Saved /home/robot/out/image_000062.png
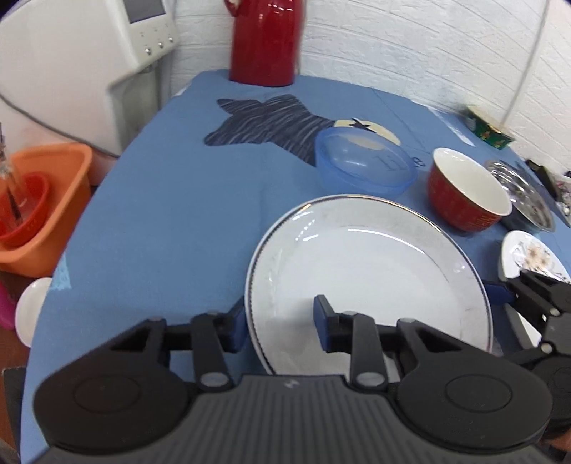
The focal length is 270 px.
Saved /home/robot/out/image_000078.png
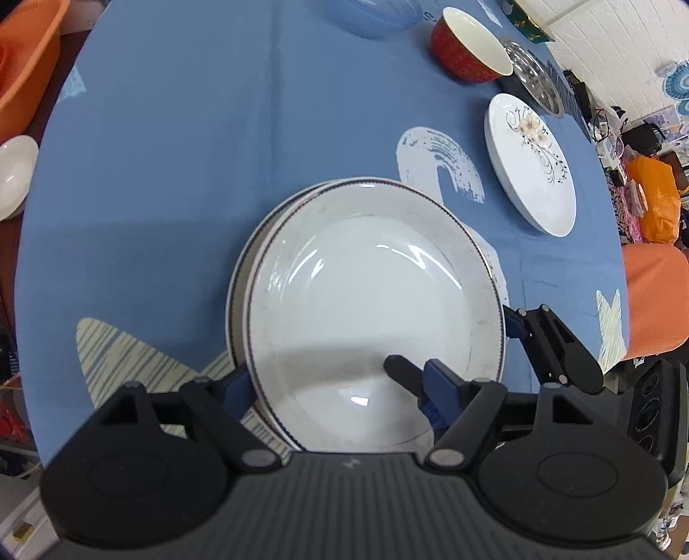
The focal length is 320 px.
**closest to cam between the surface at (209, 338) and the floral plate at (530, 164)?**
The surface at (209, 338).

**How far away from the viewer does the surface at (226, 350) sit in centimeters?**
17.4 centimeters.

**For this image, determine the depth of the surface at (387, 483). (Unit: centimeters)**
5.2 centimeters.

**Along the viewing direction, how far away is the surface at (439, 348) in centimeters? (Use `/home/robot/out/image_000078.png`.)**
18.7 centimeters.

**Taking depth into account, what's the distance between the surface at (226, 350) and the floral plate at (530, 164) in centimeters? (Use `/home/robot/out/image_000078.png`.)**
39.4 centimeters.

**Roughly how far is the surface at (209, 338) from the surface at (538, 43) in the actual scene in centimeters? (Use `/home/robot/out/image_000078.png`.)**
88.8 centimeters.

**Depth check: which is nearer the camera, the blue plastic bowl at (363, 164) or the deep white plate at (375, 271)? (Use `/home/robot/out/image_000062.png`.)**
The deep white plate.

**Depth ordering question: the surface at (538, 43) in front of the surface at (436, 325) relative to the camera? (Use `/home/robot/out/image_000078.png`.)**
No.

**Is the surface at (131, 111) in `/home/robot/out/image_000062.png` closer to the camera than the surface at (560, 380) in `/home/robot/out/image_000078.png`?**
No.

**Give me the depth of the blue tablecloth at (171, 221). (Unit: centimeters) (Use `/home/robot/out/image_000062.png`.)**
20.6 centimeters.

